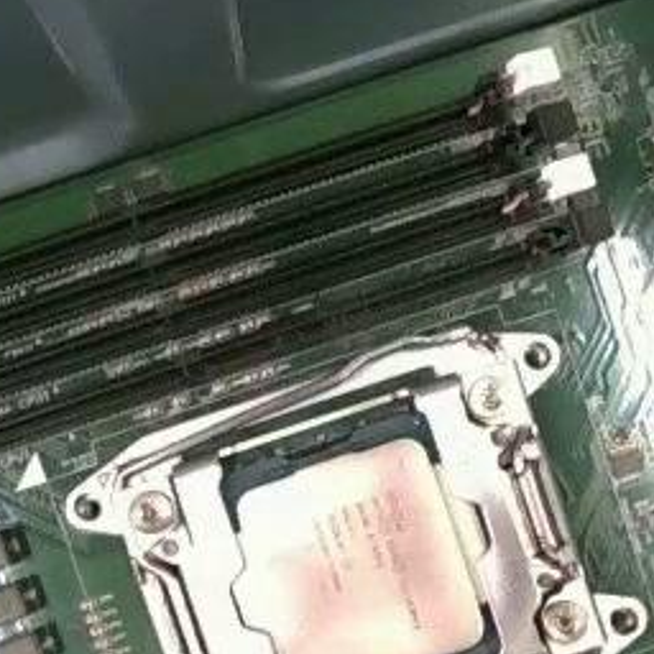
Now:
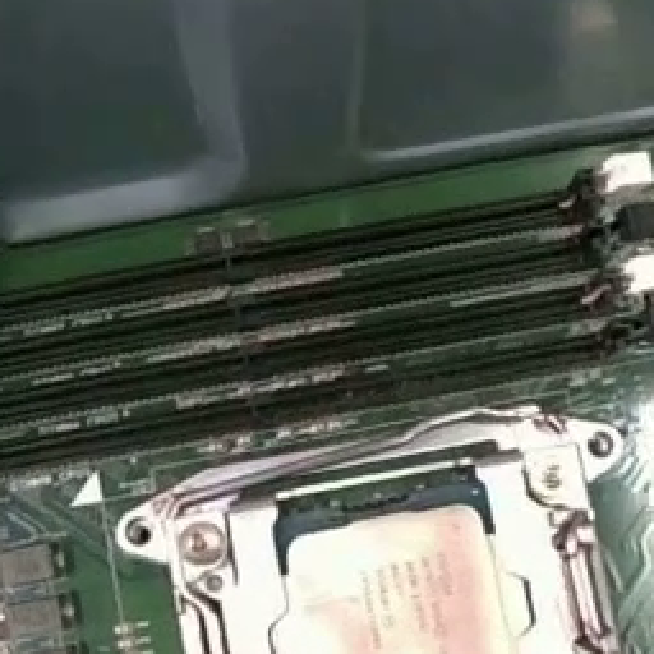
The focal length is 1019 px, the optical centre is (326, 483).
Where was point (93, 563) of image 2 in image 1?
[48, 544]
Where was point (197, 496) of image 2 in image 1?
[140, 465]
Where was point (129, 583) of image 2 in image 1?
[87, 559]
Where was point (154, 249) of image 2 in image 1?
[57, 214]
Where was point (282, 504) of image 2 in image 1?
[225, 461]
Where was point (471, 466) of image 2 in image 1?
[409, 397]
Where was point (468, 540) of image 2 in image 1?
[415, 473]
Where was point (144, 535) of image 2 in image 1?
[94, 509]
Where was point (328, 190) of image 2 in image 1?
[228, 126]
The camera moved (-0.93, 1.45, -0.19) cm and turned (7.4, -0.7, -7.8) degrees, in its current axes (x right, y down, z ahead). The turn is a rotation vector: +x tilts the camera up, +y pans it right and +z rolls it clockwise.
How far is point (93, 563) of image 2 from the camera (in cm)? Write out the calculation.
In image 1: (48, 544)
Lens distortion: small
Without the rotation = (48, 544) rotated by (-7.4, 0.7, 7.8) degrees = (43, 639)
Shift in y = 639 - 563 = 76 px
Pixels from centre = 639 - 483 = 156 px
Depth = (focal length · move down - pixels from centre · move ahead) / shift = (1019 · 1.45 - 156 · (-0.19)) / 76 = (1477.55 - (-29.64)) / 76 = 1507.19 / 76 = 19.8 cm
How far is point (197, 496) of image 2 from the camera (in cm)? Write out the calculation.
In image 1: (140, 465)
Lens distortion: small
Without the rotation = (140, 465) rotated by (-7.4, 0.7, 7.8) degrees = (147, 572)
Shift in y = 572 - 496 = 76 px
Pixels from centre = 572 - 483 = 89 px
Depth = (focal length · move down - pixels from centre · move ahead) / shift = (1019 · 1.45 - 89 · (-0.19)) / 76 = (1477.55 - (-16.91)) / 76 = 1494.46 / 76 = 19.7 cm
